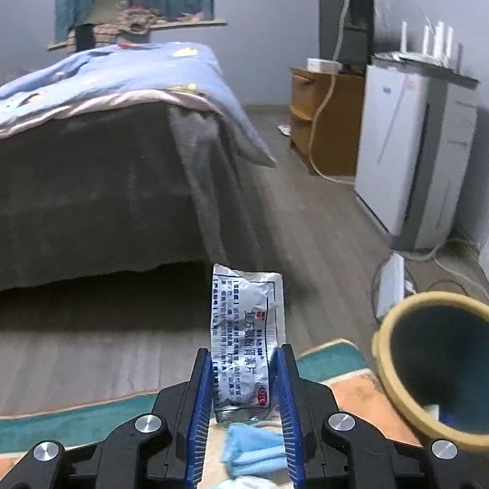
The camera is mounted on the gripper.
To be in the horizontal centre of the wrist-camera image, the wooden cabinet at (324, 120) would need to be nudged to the left.
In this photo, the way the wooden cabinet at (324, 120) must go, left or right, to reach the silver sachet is left.
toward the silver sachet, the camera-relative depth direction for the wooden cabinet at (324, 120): closer
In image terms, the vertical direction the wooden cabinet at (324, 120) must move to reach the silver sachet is down.
